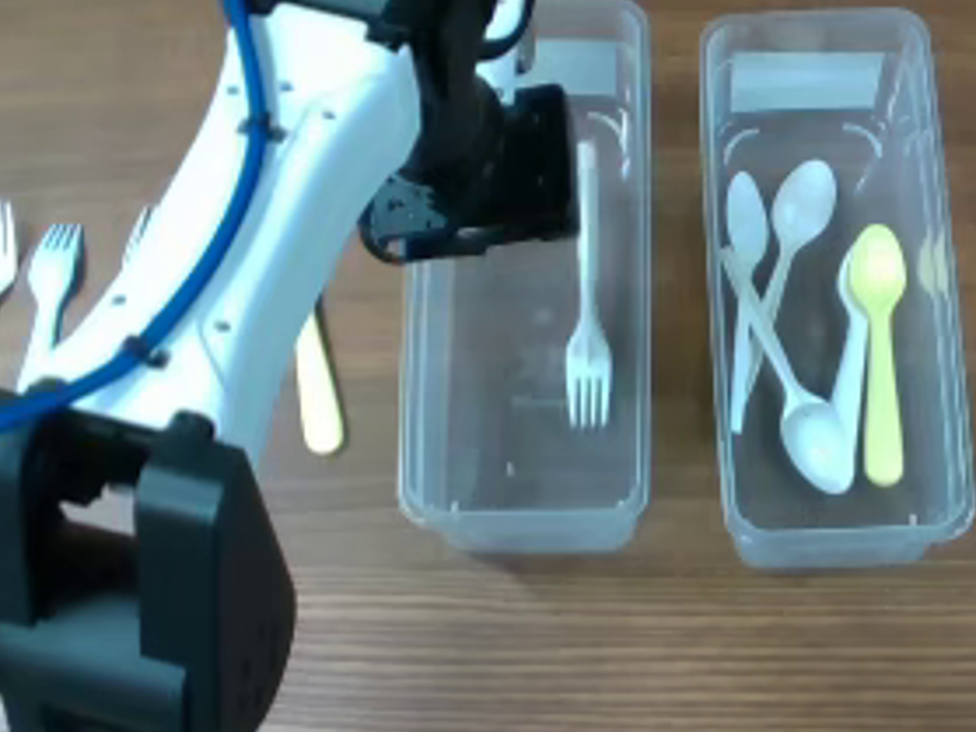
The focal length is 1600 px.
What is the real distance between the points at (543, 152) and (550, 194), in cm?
2.2
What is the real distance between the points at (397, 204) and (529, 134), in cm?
7.2
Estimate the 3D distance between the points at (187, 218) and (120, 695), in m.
0.15
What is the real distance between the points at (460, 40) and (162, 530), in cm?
24.3
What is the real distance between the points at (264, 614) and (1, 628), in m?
0.08
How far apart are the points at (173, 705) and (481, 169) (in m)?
0.31
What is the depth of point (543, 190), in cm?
74.6
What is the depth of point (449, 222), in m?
0.75
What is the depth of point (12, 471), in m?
0.47
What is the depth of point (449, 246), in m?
0.77
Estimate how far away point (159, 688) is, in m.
0.51
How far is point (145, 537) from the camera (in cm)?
47.1
